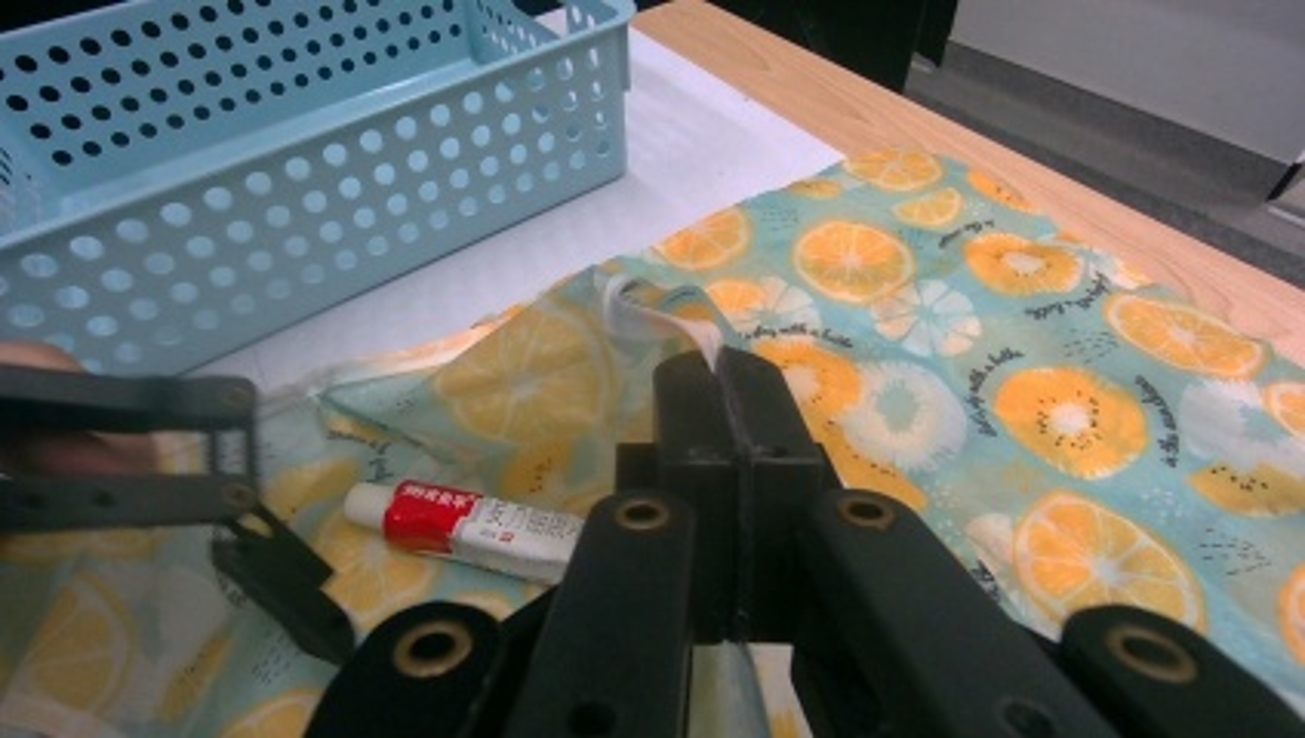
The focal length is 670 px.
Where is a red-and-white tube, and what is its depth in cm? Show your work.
Pixel: (447, 521)
Endpoints: (453, 558), (468, 492)
Apparent size = √((468 - 453)² + (558 - 492)²) = 68 px
Actual size ≈ 2.1 cm
Depth = focal length · actual size / apparent size = 670 · 2.1 / 68 = 20.7 cm
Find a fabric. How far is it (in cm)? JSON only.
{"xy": [1026, 395], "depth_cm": 24.0}
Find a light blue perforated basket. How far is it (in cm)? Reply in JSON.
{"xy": [309, 195], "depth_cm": 26.2}
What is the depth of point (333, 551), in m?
0.22
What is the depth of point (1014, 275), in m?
0.28
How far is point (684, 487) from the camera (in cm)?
7.9
